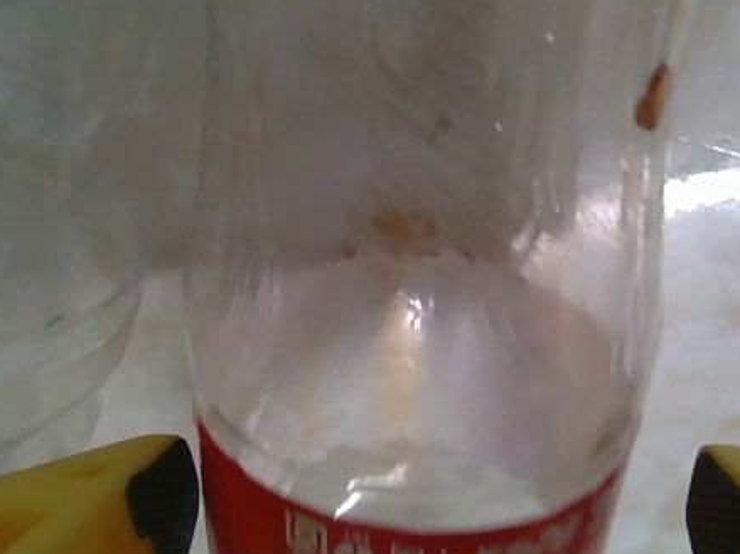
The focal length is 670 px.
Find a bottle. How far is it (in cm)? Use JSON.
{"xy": [450, 2], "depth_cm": 10.6}
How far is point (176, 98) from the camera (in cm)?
10.7
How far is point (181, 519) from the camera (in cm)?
9.0
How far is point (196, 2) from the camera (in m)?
0.102
